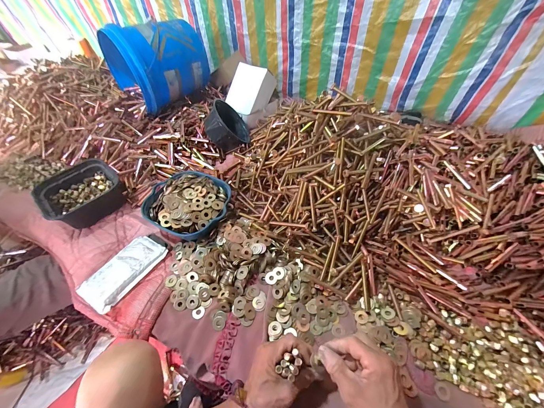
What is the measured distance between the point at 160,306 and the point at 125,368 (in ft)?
0.454

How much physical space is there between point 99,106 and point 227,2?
614 mm

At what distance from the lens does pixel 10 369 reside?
2.452 ft

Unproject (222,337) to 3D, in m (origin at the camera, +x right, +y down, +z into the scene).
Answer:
(-0.091, 0.244, 0.428)

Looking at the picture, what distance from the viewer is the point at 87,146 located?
740 mm

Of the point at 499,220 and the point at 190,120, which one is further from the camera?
the point at 190,120

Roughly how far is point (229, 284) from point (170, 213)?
207mm

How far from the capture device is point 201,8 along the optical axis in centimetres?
96.4

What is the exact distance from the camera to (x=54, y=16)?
4.596 ft

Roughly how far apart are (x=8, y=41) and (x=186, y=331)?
267.7 centimetres

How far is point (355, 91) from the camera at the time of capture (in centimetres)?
94.0

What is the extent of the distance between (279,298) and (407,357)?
243 mm

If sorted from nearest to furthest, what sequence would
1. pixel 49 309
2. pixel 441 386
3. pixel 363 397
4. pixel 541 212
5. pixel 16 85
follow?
pixel 363 397, pixel 441 386, pixel 541 212, pixel 49 309, pixel 16 85

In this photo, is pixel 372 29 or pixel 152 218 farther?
pixel 372 29

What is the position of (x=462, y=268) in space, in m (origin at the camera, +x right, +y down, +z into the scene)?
(0.419, 0.142, 0.516)

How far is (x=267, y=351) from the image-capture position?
1.124ft

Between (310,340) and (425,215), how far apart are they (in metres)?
0.380

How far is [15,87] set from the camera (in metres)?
1.003

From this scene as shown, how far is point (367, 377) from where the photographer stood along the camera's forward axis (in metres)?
0.284

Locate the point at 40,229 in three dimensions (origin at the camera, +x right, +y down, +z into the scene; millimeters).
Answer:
(-596, 65, 603)

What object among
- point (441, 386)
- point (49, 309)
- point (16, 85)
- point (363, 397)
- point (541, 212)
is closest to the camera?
point (363, 397)

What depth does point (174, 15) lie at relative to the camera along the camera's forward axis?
1.033 m

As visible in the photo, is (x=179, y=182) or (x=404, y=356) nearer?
(x=404, y=356)
